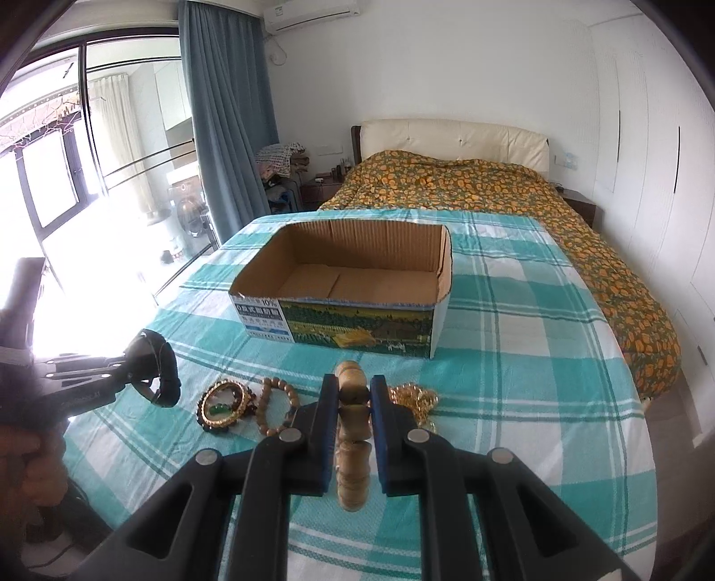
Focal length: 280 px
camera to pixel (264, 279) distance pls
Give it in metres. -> Approx. 0.45 m
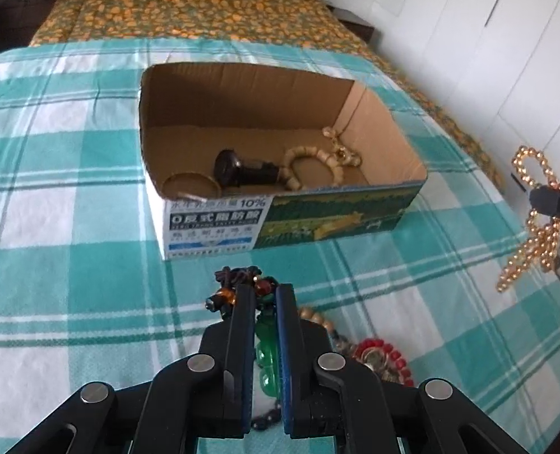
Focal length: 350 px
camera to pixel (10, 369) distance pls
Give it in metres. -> Approx. 0.19 m
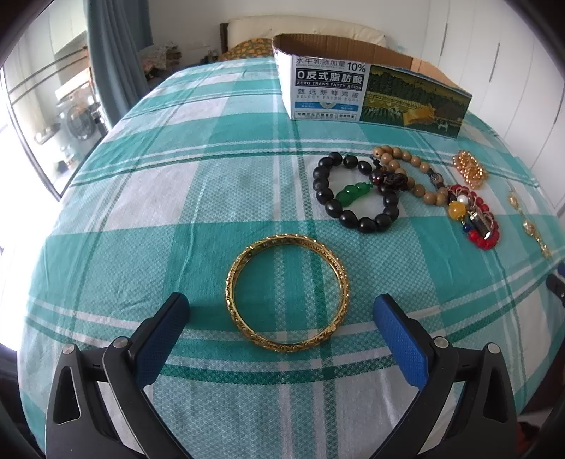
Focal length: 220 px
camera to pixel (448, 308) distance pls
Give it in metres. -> Approx. 0.10 m
